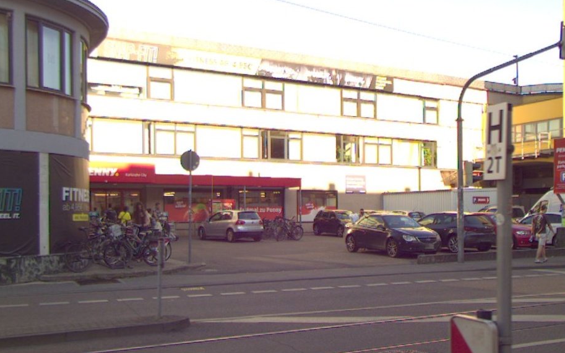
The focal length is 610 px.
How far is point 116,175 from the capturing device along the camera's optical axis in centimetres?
3058

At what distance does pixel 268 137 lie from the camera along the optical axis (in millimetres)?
45671

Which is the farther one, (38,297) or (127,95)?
(127,95)

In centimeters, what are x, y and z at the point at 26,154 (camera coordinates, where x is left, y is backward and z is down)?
(596, -1443, -49)

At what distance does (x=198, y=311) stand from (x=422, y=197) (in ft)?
96.7

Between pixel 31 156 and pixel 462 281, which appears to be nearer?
pixel 462 281

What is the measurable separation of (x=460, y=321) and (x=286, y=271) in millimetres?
7503

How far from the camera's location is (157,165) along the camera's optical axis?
34018 mm

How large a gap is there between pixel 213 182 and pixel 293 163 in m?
5.53

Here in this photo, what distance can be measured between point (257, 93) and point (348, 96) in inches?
269

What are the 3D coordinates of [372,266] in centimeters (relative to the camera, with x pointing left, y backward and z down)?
(-246, -1652, 239)

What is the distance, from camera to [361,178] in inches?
1604

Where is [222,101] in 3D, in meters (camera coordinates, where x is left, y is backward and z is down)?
(3.51, -36.32, -4.20)

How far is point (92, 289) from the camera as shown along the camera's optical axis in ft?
43.1

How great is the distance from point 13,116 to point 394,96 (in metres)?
32.5

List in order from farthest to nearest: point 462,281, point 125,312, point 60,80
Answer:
point 60,80, point 462,281, point 125,312

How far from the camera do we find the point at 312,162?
38984mm

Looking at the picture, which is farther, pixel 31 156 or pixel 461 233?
pixel 461 233

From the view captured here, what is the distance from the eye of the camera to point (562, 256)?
19294 millimetres

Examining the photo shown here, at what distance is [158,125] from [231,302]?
24.9 meters

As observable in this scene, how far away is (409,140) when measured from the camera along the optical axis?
43.6 m

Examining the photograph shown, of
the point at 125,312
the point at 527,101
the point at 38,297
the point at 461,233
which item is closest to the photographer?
the point at 125,312

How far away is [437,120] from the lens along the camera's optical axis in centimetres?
4428
